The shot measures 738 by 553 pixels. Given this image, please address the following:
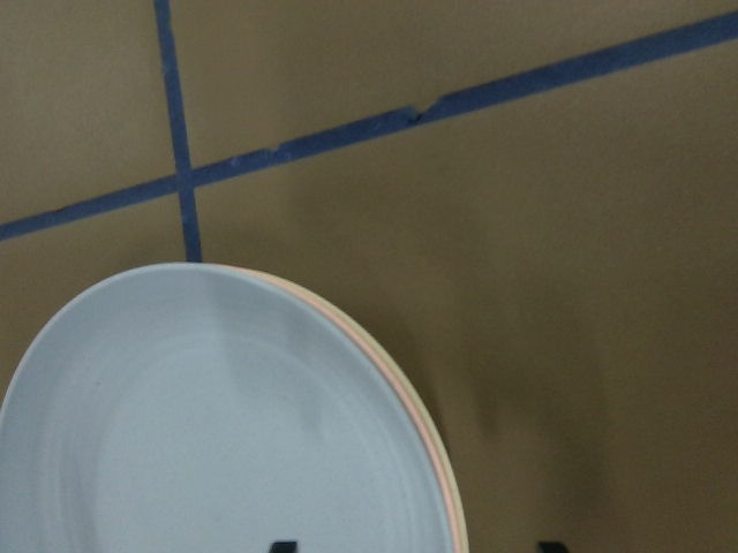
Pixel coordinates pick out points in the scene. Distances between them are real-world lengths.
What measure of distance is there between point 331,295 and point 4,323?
22.5 centimetres

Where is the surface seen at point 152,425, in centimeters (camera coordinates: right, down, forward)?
(-10.7, 7.4, 26.3)

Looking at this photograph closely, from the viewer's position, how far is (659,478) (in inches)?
7.79

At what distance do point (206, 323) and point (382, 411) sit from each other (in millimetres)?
90

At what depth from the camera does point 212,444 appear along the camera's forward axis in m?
0.251

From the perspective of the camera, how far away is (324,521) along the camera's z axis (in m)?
0.231

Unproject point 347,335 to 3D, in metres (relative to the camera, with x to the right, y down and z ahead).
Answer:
(-0.009, 0.024, 0.212)

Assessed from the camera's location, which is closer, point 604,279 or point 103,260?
point 604,279

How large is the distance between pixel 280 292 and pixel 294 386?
0.045 m

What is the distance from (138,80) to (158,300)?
132 millimetres

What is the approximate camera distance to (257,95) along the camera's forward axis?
263mm

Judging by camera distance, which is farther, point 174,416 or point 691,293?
point 174,416

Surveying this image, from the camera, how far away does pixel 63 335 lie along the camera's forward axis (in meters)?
0.251

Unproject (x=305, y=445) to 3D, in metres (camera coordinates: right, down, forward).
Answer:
(-0.029, 0.075, 0.235)

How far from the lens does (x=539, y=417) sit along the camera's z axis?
214 mm

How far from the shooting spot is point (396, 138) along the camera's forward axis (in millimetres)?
237

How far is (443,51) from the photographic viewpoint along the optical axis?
0.752 feet

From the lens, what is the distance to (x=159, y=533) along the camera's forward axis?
0.857 feet

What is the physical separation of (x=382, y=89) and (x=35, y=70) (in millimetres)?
227

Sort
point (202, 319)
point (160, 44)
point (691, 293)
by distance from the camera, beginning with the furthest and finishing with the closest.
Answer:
point (160, 44) > point (202, 319) > point (691, 293)

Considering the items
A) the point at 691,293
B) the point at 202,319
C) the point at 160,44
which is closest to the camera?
the point at 691,293

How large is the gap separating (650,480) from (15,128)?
386 mm

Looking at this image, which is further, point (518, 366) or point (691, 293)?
point (518, 366)
